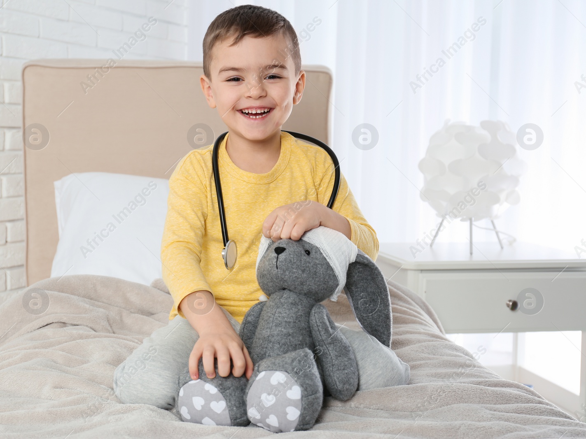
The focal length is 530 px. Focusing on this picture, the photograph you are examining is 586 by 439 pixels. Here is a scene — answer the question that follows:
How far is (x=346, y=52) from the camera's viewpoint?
82.8 inches

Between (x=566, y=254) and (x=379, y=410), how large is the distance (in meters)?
1.16

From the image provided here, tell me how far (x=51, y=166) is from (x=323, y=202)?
1.00 m

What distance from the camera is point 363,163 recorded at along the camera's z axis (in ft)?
6.92

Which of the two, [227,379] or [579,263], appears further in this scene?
[579,263]

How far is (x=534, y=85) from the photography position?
1.95m

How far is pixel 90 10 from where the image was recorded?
209 cm

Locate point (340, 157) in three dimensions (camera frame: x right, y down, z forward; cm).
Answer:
(19, -25, 213)

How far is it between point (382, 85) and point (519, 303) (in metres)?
0.99

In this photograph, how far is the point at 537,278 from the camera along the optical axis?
5.01 ft

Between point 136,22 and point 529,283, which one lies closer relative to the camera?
point 529,283

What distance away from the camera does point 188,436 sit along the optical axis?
646 millimetres

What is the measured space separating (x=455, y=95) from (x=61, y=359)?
66.7 inches

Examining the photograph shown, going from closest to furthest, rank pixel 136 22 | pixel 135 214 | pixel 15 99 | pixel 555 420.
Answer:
pixel 555 420 < pixel 135 214 < pixel 15 99 < pixel 136 22

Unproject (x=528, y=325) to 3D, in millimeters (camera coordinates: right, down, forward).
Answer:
(673, 302, 1530)

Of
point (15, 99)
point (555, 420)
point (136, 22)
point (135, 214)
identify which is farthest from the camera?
point (136, 22)

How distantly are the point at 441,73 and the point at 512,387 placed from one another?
148 centimetres

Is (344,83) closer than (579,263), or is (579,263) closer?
(579,263)

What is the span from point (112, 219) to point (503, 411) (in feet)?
3.62

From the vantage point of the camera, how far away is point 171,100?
1672mm

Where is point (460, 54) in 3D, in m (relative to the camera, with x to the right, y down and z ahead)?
(0.64, -0.63, 2.03)

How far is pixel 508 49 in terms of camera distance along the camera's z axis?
1.97 metres

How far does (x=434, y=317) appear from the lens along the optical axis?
1329 mm
